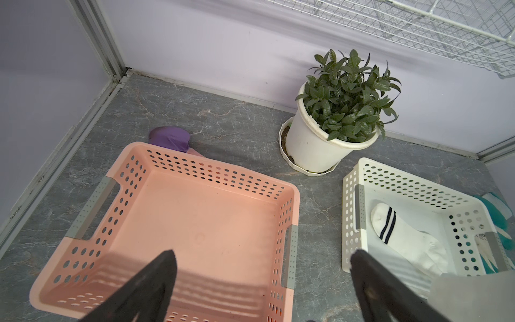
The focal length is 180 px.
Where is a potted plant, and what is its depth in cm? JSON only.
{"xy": [342, 99], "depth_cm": 33.9}
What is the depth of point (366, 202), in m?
0.43
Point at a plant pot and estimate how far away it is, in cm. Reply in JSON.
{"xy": [315, 153], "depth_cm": 36.4}
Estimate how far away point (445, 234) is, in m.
0.41
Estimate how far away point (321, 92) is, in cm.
30.5
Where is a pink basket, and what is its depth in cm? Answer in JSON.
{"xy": [197, 206], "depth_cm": 34.8}
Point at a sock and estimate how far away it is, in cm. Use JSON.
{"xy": [419, 247], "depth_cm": 38.5}
